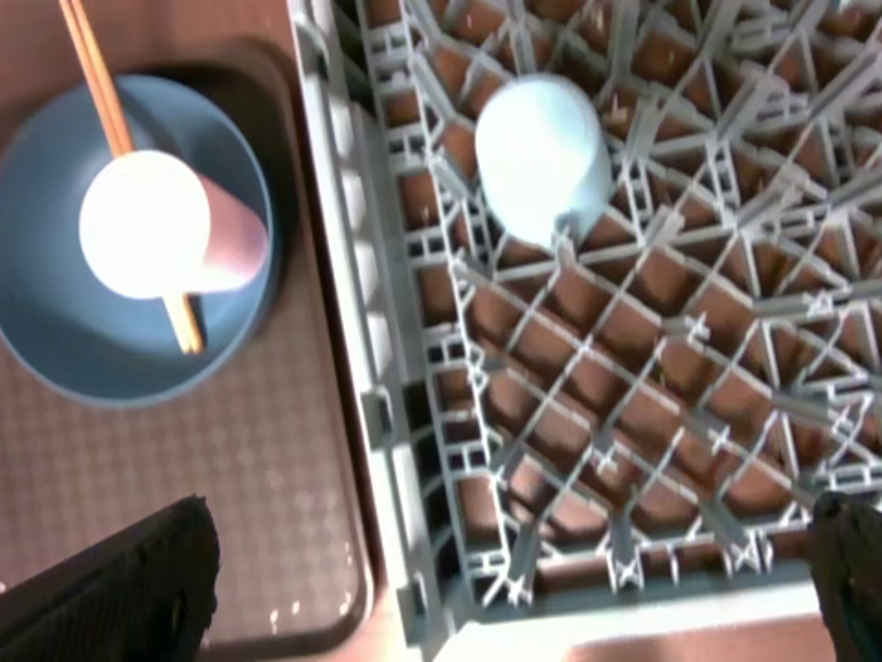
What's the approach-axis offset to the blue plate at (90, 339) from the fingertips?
roughly 11.5 inches
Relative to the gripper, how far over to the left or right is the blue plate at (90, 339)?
left by 11.1 inches
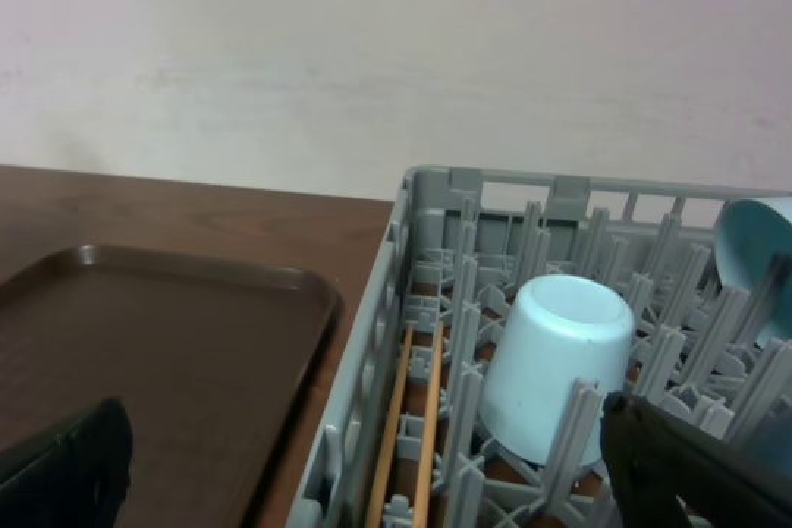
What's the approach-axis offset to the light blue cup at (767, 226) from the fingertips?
roughly 9.5 inches
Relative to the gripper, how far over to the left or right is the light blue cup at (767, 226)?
right by 11.3 inches
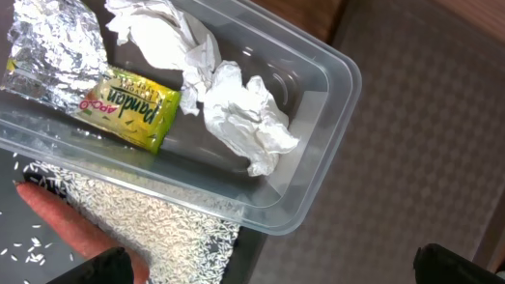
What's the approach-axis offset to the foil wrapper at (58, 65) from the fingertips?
roughly 6.8 inches
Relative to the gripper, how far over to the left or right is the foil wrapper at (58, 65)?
left by 6.5 inches
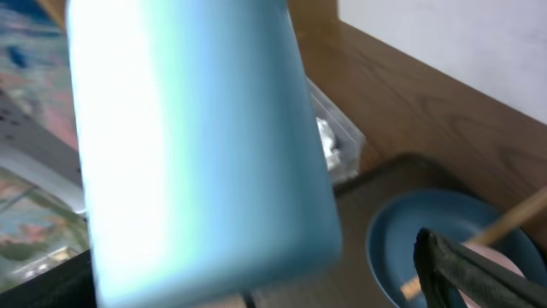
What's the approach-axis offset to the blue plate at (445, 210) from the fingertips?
roughly 11.1 inches
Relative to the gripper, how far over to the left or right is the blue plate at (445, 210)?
right by 10.6 inches
